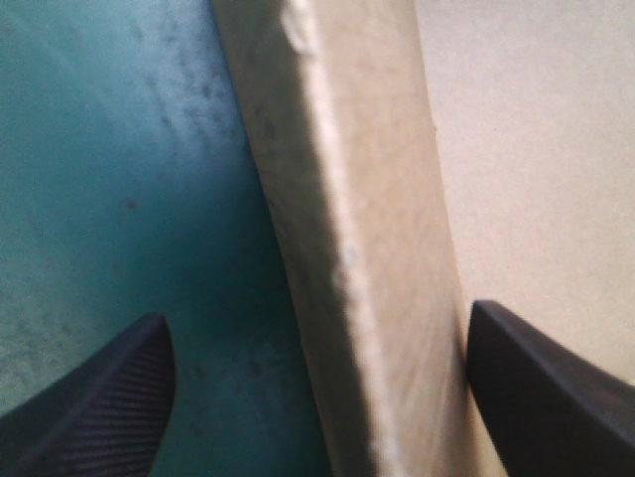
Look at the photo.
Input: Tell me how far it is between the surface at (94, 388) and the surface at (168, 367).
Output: 1.3 inches
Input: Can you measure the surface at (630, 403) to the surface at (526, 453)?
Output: 1.0 inches
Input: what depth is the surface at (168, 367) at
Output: 4.5 inches
